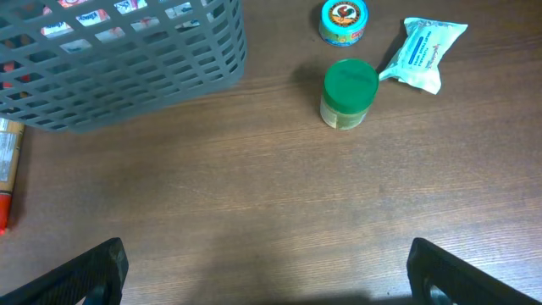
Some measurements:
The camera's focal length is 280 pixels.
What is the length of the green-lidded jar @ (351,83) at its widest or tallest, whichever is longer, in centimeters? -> That's around 9.7 cm.
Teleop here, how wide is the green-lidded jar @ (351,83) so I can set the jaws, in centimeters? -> About 6.2 cm.
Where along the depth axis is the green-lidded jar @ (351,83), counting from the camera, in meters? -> Roughly 0.337 m.
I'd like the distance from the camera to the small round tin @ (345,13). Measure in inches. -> 16.8 in from the camera.
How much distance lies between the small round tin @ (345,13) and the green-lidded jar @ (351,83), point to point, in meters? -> The distance is about 0.161 m.
